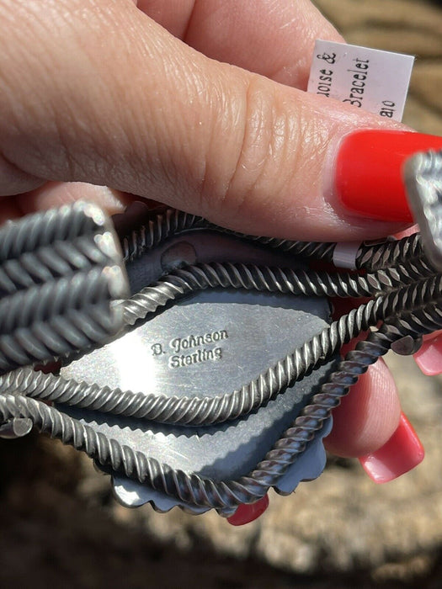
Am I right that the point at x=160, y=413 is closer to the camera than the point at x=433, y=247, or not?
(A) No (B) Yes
A
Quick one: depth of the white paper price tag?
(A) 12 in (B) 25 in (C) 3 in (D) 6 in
D
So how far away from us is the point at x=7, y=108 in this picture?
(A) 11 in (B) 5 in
B
